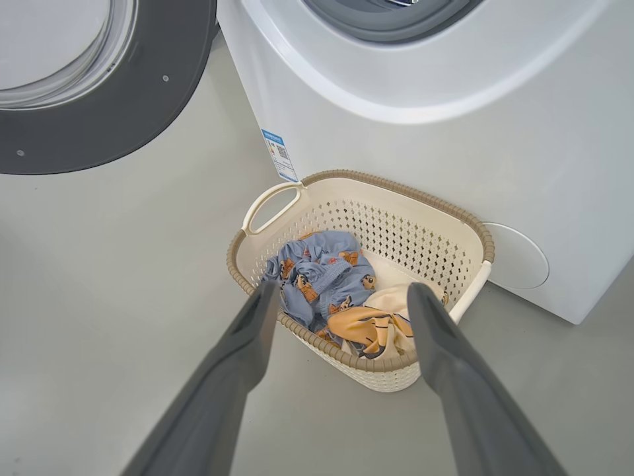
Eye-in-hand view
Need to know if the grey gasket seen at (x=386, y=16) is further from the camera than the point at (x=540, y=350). no
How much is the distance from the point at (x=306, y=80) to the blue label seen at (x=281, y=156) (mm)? 210 mm or so.
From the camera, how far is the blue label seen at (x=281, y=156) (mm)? Roughly 623 mm.
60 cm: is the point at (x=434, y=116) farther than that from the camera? no
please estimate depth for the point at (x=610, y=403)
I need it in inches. Maybe 12.5 in.
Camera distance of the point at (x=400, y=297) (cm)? 36.4 cm from the camera.
